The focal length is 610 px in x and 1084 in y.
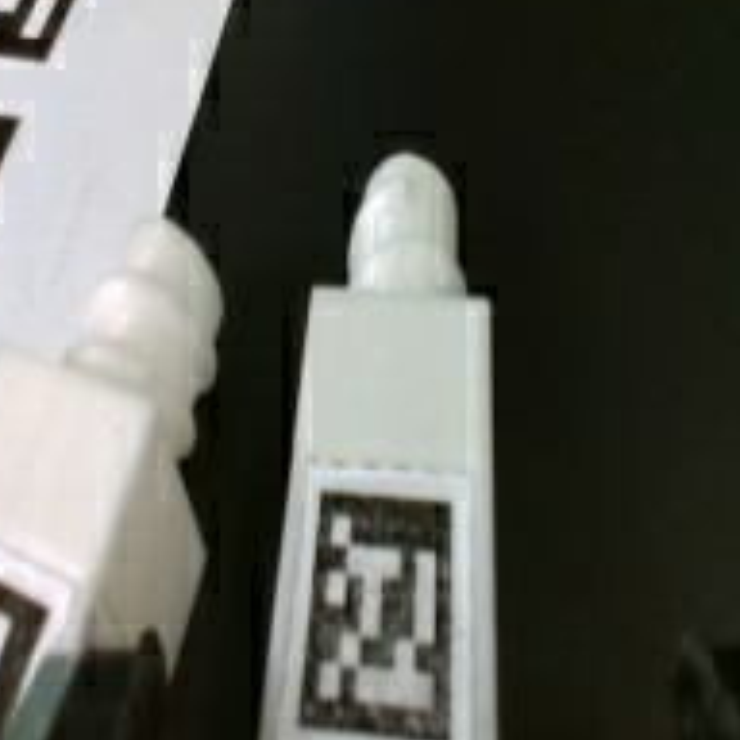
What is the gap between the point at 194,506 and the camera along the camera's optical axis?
0.126 meters

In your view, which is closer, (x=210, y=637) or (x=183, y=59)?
(x=210, y=637)

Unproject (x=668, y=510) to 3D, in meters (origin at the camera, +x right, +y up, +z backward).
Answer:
(0.059, -0.016, -0.120)

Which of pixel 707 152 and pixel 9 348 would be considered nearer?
pixel 9 348

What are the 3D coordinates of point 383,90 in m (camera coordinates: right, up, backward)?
(0.004, 0.044, -0.169)

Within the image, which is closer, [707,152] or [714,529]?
[714,529]

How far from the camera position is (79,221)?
157 mm

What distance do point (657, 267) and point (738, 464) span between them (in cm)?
3.2

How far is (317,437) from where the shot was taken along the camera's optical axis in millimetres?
94

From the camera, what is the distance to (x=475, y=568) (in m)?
0.085

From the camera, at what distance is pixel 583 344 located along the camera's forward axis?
13.5 centimetres

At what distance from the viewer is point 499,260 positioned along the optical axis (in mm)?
145

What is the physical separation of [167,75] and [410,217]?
0.093 metres

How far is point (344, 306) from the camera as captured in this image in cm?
10.3

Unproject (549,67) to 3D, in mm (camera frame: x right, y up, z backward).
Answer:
(50, 47, -169)

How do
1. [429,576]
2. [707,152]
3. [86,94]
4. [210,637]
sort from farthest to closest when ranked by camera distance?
[86,94], [707,152], [210,637], [429,576]

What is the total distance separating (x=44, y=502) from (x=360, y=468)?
0.155ft

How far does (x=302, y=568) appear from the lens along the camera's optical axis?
0.087 metres

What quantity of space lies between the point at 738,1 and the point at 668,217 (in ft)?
0.196

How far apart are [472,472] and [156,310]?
2.31 inches

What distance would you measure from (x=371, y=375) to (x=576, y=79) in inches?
3.94

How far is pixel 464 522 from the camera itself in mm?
88

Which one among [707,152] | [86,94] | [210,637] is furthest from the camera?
[86,94]
